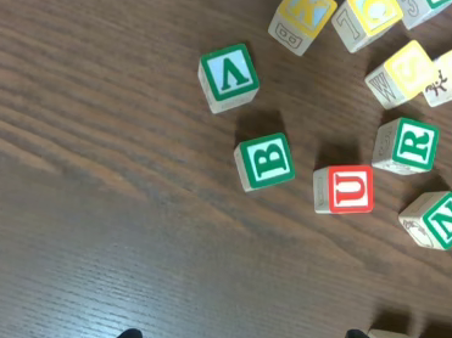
If every pixel's x is replaced by the image width minus x, which side of the wooden cube near (342,190) does the block near (435,219) land on, left or right?
A) left
B) right
Answer:
A
Which side, left or right, should the arm veer to avoid clipping the wooden cube near (342,190)?
A) right
B) left
Answer:
B
